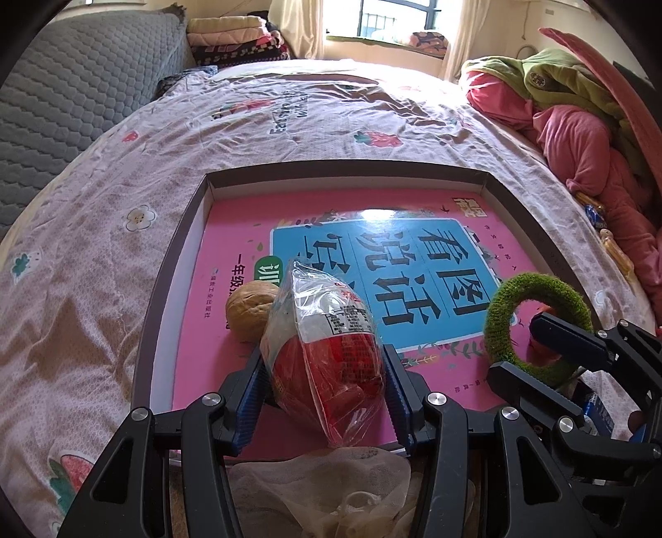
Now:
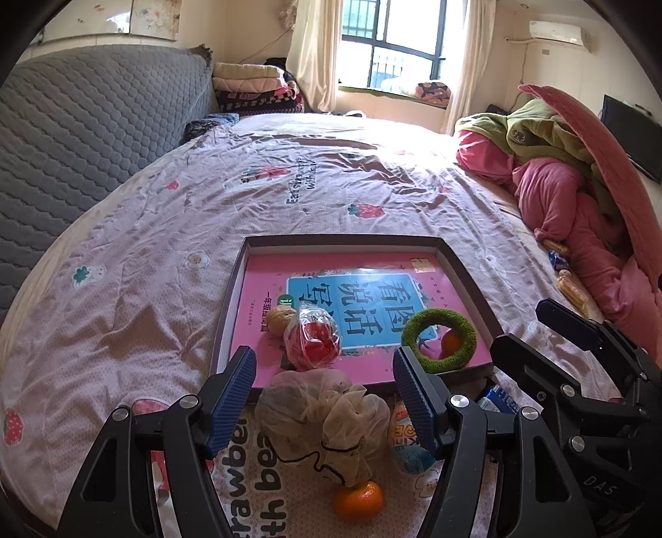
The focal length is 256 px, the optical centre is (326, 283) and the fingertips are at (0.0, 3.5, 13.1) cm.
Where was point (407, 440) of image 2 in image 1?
out of view
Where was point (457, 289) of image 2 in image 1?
[522, 243]
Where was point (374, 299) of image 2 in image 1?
[417, 257]
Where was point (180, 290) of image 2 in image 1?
[113, 267]
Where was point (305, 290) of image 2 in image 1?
[302, 246]
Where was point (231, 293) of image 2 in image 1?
[177, 260]
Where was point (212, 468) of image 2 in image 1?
out of view
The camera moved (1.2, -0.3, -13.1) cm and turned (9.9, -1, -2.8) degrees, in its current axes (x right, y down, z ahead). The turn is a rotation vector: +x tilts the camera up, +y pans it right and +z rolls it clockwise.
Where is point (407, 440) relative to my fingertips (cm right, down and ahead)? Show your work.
Match in image 1: out of view, so can't triangulate
Estimated depth ≈ 15.3 cm
Right of the camera ≈ 5.8 cm
Down from the camera ≈ 11.3 cm
From the fingertips = (right, down, depth) - fingertips = (5.8, 11.3, 15.3) - (0.0, 3.5, 13.1) = (5.8, 7.8, 2.2) cm
Between the fingers? no
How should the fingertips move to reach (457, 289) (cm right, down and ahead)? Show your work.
Match in image 1: (522, 243)
Lens distortion: too large to triangulate
Estimated depth ≈ 32.5 cm
Right of the camera ≈ 18.2 cm
Down from the camera ≈ 0.8 cm
From the fingertips = (right, down, depth) - fingertips = (18.2, 0.8, 32.5) - (0.0, 3.5, 13.1) = (18.2, -2.7, 19.4) cm
Between the fingers? no
